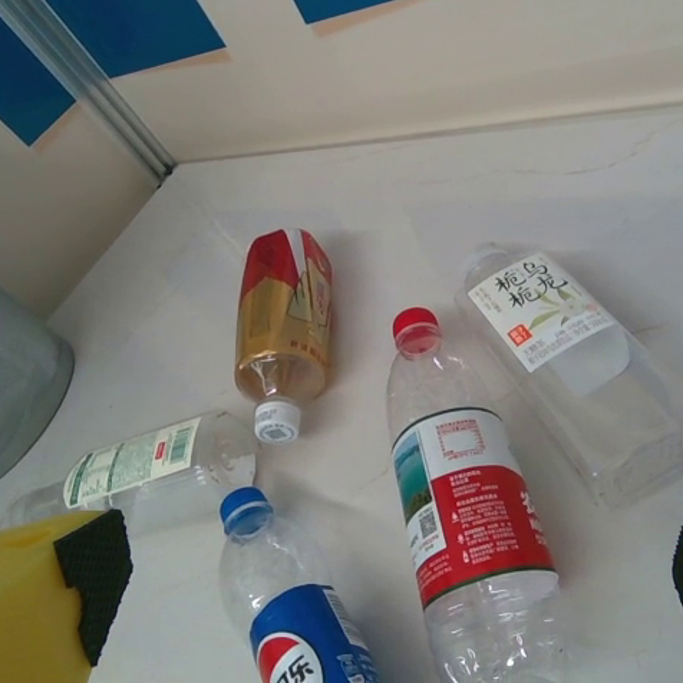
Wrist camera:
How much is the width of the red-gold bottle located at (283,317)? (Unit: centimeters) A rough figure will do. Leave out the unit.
7

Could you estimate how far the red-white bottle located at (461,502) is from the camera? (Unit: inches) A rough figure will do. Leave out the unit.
11

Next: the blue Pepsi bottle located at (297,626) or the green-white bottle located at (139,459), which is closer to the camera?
blue Pepsi bottle

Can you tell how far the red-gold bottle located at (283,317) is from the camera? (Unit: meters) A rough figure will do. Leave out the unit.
0.41

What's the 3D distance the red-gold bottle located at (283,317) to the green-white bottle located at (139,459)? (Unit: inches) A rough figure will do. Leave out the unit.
5

